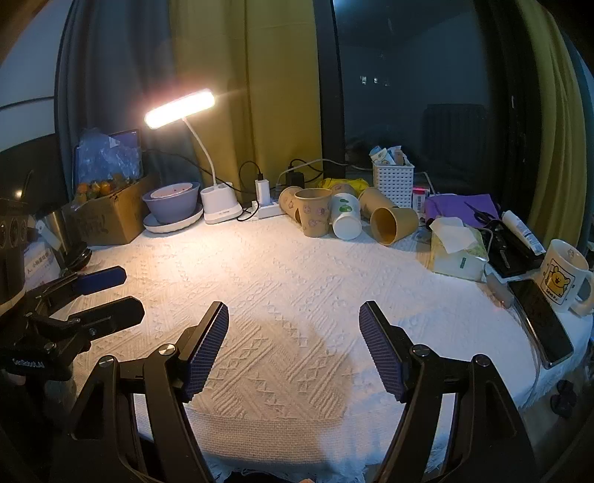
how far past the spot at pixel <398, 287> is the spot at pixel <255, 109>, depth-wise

21.0 centimetres

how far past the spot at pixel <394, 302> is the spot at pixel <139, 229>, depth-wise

24.4 centimetres

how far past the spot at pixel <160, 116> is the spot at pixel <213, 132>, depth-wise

15.7 centimetres

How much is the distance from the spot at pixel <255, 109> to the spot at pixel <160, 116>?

24.3 centimetres

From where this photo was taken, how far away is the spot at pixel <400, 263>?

34.6 centimetres

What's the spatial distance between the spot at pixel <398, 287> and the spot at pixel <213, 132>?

54.5 centimetres

